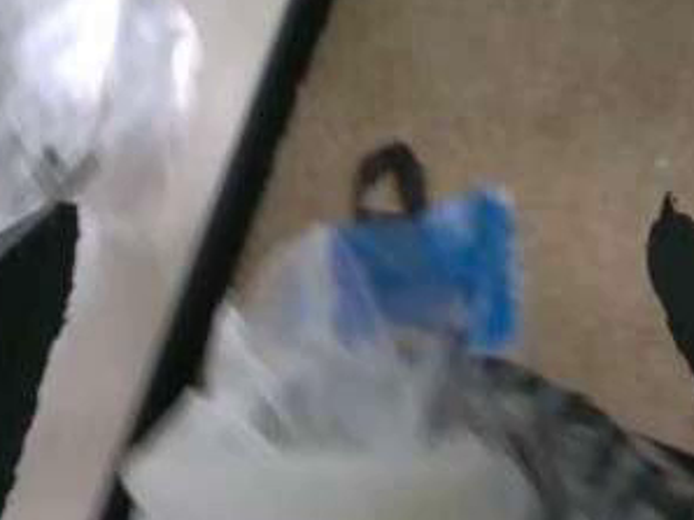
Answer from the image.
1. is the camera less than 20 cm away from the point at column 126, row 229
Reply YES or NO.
NO.
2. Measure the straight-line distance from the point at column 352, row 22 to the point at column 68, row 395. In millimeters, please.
It's about 340 mm.
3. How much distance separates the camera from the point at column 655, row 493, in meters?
The camera is 0.214 m from the point at column 655, row 493.
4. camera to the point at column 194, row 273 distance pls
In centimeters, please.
That's 58.0 cm.
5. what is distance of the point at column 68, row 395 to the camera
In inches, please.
Close to 19.1 in.
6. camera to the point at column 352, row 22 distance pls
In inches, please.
Its depth is about 26.1 in.
